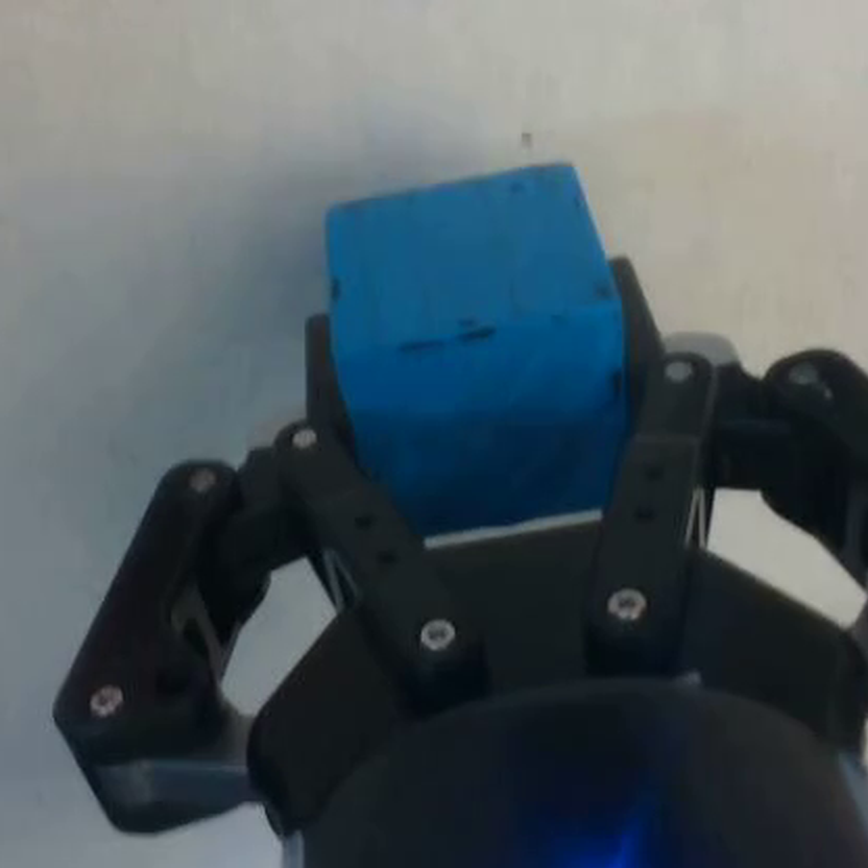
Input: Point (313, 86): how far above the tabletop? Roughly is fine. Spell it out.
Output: Zero centimetres.
